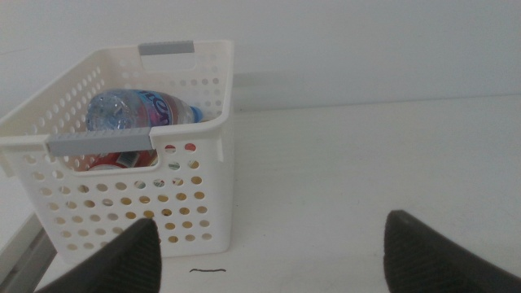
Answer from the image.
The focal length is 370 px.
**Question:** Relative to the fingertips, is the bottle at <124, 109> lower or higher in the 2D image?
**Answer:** Higher.

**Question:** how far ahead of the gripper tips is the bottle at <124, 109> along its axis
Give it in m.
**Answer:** 0.270 m.

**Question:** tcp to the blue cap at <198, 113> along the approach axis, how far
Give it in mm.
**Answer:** 371 mm.

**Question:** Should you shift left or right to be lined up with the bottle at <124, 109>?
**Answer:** Left.

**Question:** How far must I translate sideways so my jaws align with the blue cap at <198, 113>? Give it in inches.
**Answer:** 3.4 in to the left.

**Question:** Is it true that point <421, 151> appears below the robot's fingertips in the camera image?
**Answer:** No.

